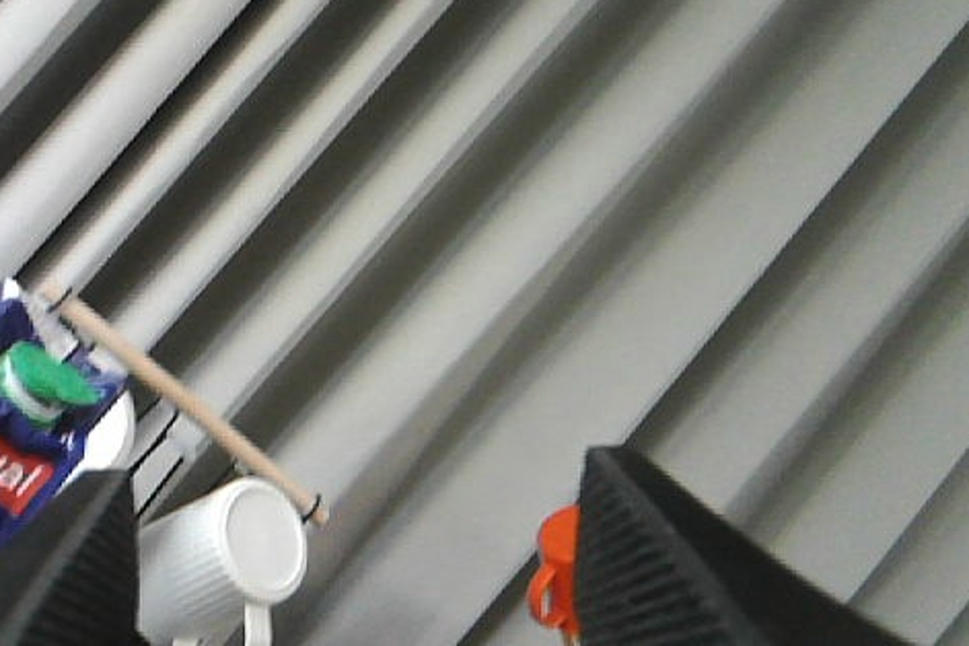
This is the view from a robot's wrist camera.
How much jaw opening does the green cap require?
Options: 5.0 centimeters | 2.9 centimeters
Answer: 2.9 centimeters
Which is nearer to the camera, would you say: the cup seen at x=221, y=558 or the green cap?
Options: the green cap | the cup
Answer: the green cap
